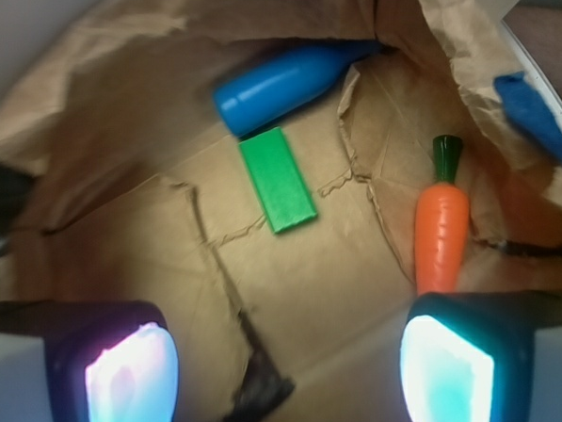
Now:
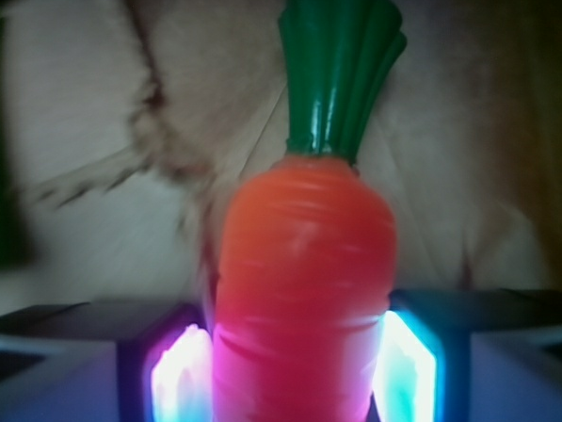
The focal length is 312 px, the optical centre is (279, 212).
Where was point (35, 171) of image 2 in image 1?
[312, 184]
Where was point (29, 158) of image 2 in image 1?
[309, 179]
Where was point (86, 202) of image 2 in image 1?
[330, 193]
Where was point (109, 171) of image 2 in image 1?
[337, 182]
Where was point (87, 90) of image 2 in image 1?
[326, 155]
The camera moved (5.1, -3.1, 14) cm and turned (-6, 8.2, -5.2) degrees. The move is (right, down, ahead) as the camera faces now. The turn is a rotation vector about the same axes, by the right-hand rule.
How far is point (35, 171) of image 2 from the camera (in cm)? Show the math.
In image 1: (312, 184)
Lens distortion: too large to triangulate
Estimated depth ≈ 6.8 cm
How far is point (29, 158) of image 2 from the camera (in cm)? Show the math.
In image 1: (309, 179)
Lens distortion: too large to triangulate
Estimated depth ≈ 6.7 cm
